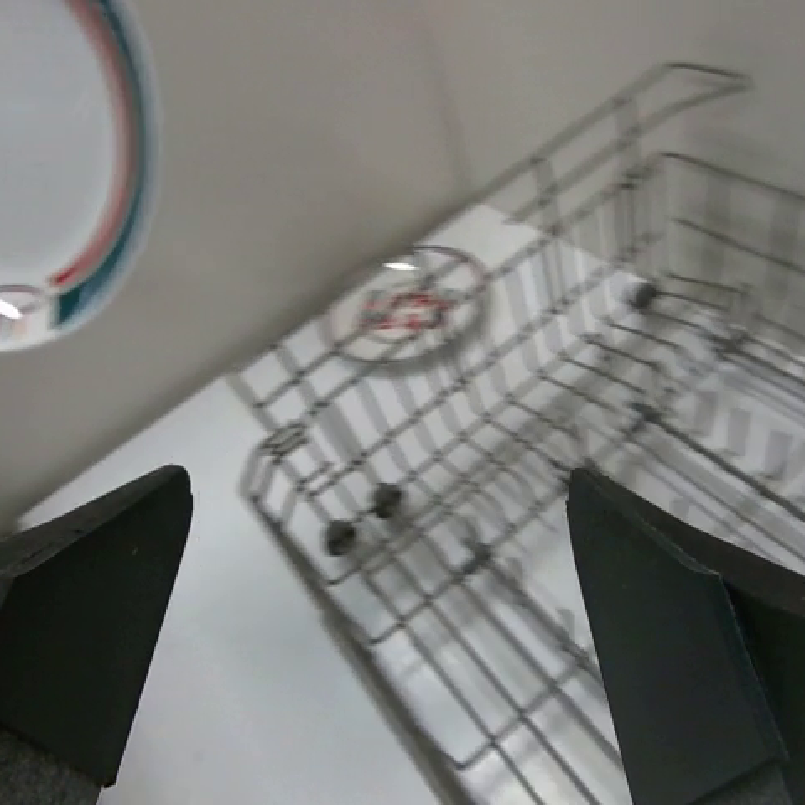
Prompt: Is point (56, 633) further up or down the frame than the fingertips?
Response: down

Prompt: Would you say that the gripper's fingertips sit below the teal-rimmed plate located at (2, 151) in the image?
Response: yes

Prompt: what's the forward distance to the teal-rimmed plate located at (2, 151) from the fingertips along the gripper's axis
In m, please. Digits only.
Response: 0.199

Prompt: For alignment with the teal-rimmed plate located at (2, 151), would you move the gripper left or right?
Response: left

